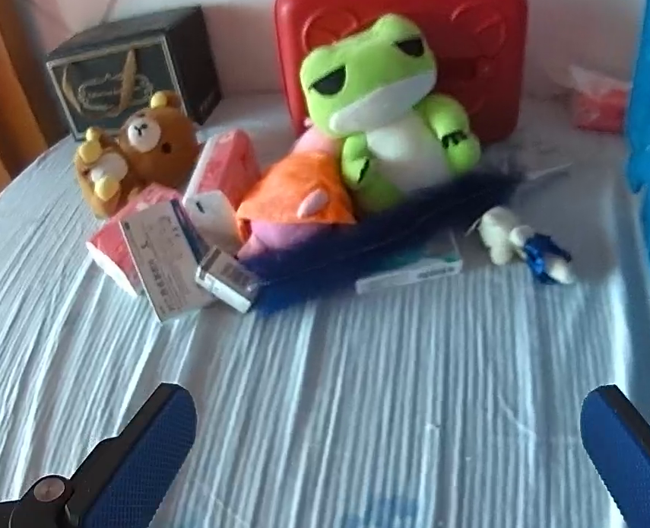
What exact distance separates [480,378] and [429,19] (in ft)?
1.176

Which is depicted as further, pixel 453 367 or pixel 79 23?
pixel 79 23

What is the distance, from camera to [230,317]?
0.441m

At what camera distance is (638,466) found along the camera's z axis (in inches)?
2.79

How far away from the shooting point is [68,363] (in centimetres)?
42.9

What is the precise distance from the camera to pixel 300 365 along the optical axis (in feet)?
1.298

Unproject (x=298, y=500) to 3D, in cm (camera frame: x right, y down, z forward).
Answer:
(-2.4, 17.4, 31.6)

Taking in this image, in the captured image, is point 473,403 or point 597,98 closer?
point 473,403

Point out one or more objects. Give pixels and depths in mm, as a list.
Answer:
- red case (474, 29): 434 mm
- black gift bag (132, 73): 617 mm
- green frog plush (391, 104): 412 mm
- small white toy (521, 241): 404 mm
- brown bear plush (140, 151): 535 mm

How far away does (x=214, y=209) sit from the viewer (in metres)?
0.447

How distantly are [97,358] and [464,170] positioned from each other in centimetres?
41.9

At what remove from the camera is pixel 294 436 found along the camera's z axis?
35.2 cm

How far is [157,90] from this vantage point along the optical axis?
644 millimetres

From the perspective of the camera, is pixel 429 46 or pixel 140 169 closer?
pixel 429 46

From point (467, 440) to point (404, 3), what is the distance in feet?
1.370

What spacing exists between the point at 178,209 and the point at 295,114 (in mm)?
185

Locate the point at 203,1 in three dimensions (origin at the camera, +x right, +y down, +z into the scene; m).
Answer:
(-0.206, -0.410, 0.644)

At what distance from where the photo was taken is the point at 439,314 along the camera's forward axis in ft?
1.341
